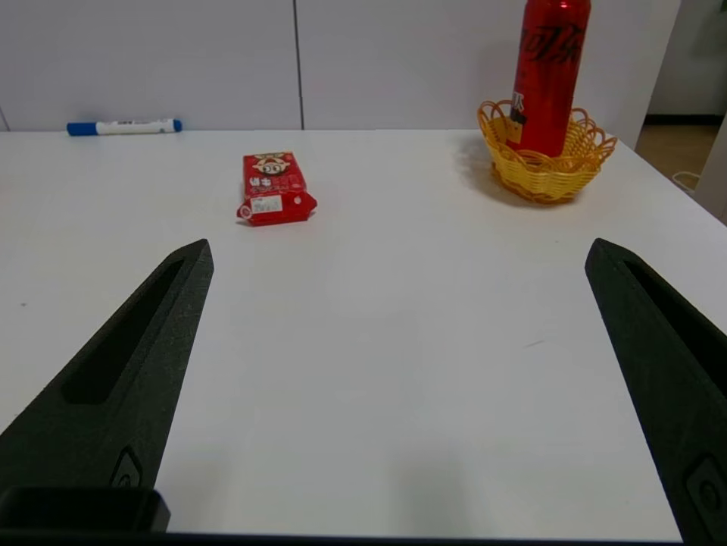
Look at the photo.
Query: I'm trying to tell which is farther from the camera, the basket at (547, 171) or the tabletop at (351, 325).
Result: Farther: the basket
Query: Give me the range from the camera to the can at (550, 80). Use inches.
Result: Roughly 17.4 in.
Query: Which of the point at (337, 344) and the carton at (276, 187) is the camera farther from?
Result: The carton at (276, 187) is farther.
Query: Depth check: which is nearer the camera, the point at (254, 468) or the point at (714, 312)?
Result: the point at (254, 468)
Query: Identify whichever of the point at (201, 483) and the point at (215, 340) lies farther from the camera.
Result: The point at (215, 340) is further.
